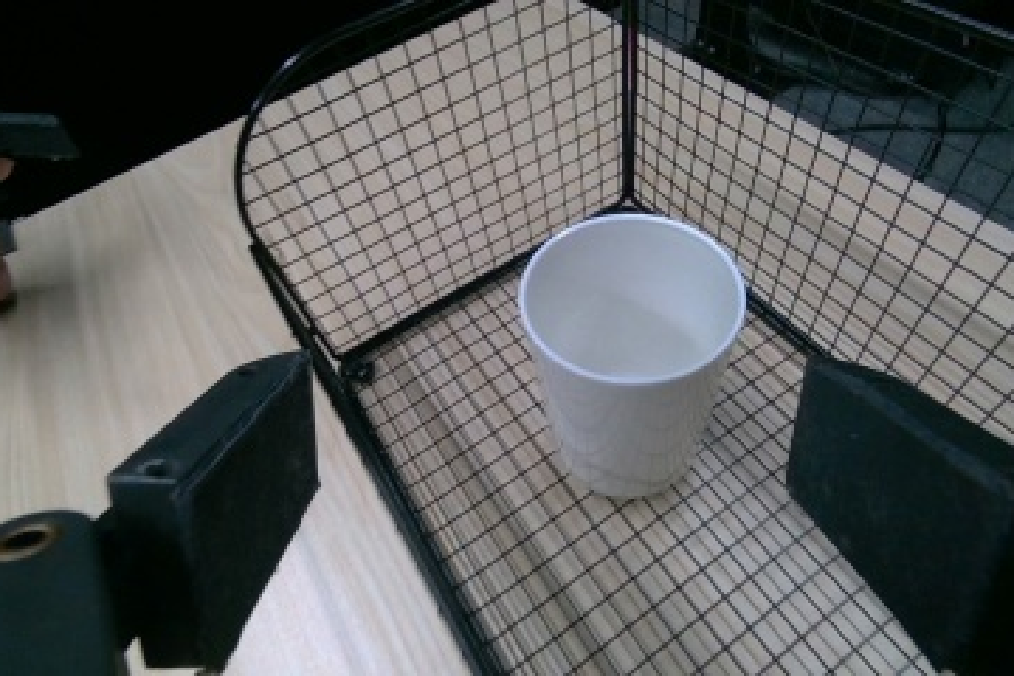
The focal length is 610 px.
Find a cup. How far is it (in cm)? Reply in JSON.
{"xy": [632, 350], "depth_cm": 26.8}
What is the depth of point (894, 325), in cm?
29.9
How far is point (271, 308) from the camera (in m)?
0.378
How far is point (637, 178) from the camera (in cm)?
38.7
